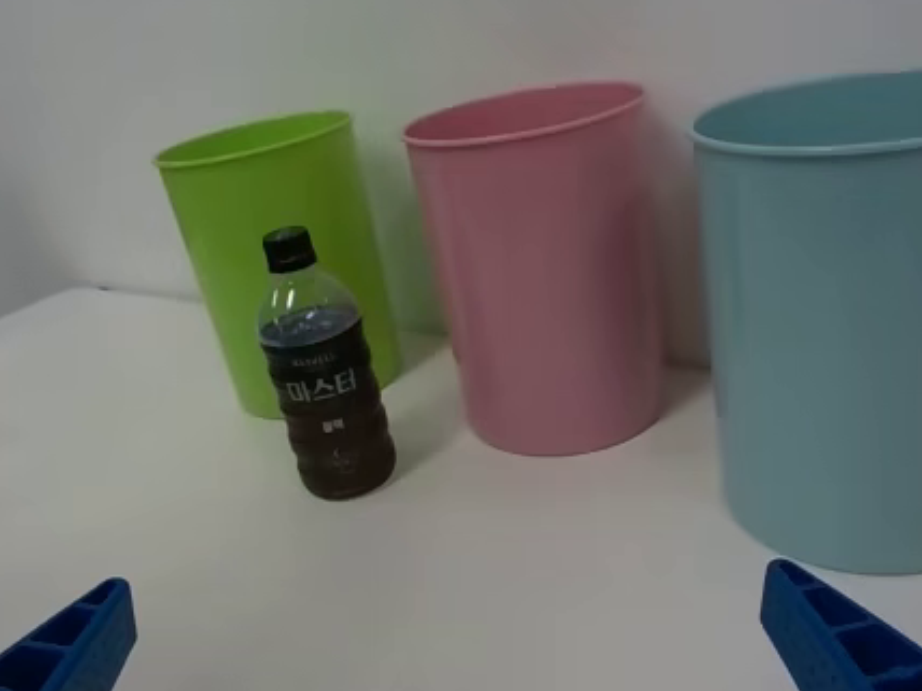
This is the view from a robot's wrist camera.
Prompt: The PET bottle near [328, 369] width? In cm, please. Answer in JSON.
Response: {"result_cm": 6.5}

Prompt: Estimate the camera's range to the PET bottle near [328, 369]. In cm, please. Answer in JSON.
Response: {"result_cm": 53.5}

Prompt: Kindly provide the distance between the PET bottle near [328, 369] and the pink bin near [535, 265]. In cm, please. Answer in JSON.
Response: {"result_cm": 14.4}

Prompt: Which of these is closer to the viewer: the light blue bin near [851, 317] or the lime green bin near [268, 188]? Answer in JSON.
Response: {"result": "light blue bin"}

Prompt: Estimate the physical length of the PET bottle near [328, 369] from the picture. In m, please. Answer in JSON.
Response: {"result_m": 0.187}

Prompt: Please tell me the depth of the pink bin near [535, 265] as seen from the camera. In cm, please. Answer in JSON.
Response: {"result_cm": 51.6}

